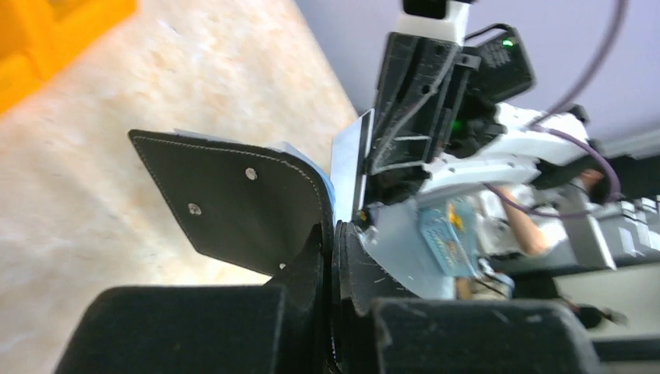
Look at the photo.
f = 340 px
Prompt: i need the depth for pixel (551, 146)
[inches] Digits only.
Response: 17.7

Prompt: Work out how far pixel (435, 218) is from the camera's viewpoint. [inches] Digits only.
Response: 35.2

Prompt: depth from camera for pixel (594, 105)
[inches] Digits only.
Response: 27.5

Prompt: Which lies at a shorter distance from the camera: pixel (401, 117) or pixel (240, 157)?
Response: pixel (240, 157)

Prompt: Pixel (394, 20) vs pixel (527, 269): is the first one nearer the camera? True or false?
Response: True

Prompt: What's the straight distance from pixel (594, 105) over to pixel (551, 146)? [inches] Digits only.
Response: 14.6

